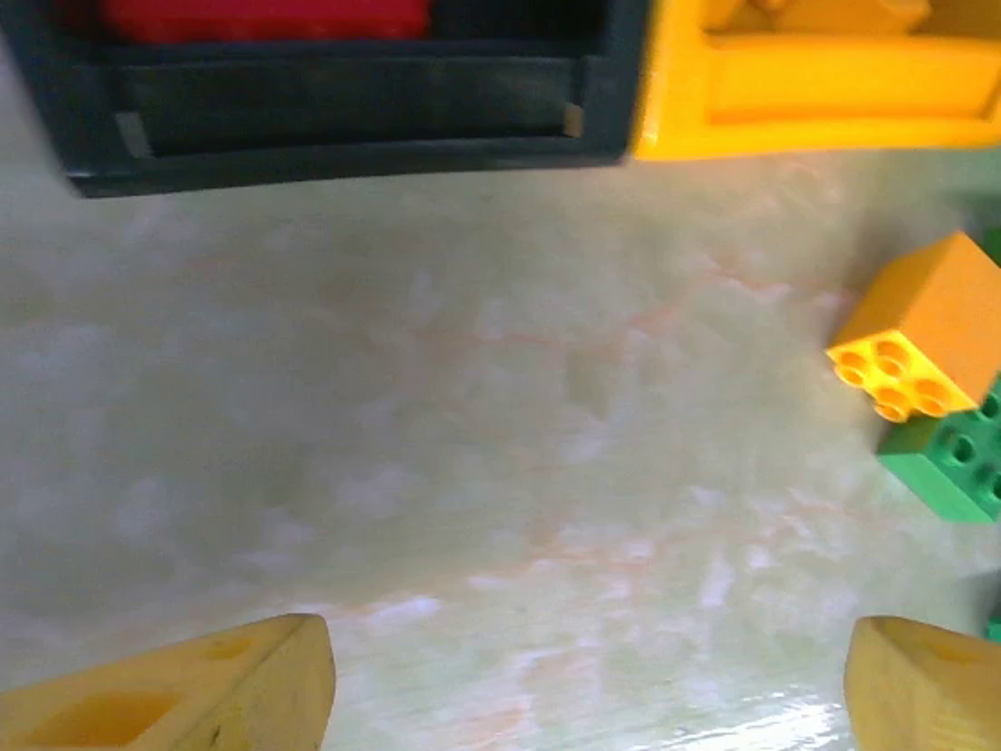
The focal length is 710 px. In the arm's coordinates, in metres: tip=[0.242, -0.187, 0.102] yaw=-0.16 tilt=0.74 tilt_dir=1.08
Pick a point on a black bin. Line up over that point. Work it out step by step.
Black bin: at (343, 120)
Where the gripper would land: (488, 563)
Offset right in the picture ~ -0.040 m
Offset up in the picture ~ 0.093 m
Picture right, in the arm's axes = (cos(yaw), sin(yaw)) = (cos(-0.16), sin(-0.16)) = (0.987, -0.159)
Picture up, in the arm's axes = (-sin(yaw), cos(yaw)) = (0.159, 0.987)
Move = offset right * picture right + offset up * picture up = -0.040 * (0.987, -0.159) + 0.093 * (0.159, 0.987) = (-0.025, 0.098) m
Goal = tip + move = (0.242, -0.187) + (-0.025, 0.098) = (0.217, -0.089) m
Distance to move = sqrt((-0.025)**2 + 0.098**2) = 0.101 m
Lined up before moving (within 0.02 m)? 0.101 >= 0.02, so no
